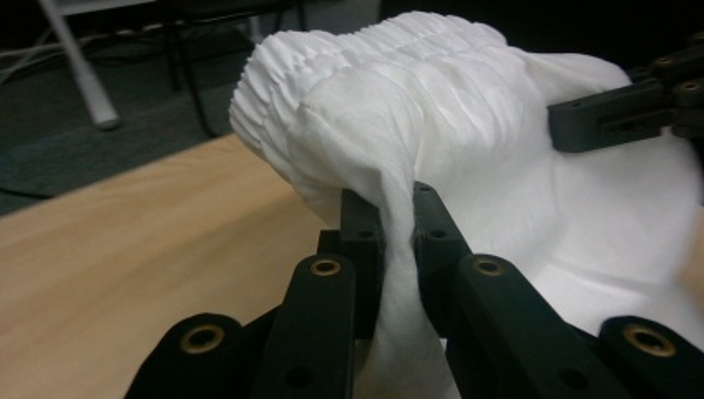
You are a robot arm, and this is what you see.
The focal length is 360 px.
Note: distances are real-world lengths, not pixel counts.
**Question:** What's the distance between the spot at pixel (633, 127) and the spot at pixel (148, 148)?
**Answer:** A string stretched from the spot at pixel (633, 127) to the spot at pixel (148, 148) would measure 1378 mm.

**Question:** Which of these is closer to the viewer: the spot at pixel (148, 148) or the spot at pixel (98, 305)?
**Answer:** Depth-wise, of the spot at pixel (148, 148) and the spot at pixel (98, 305), the nearer is the spot at pixel (98, 305).

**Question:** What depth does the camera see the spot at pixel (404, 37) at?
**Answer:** From where the picture was taken, the spot at pixel (404, 37) is about 177 mm away.

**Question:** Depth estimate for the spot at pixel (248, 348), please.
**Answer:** Measured from the camera, the spot at pixel (248, 348) is 63 mm away.

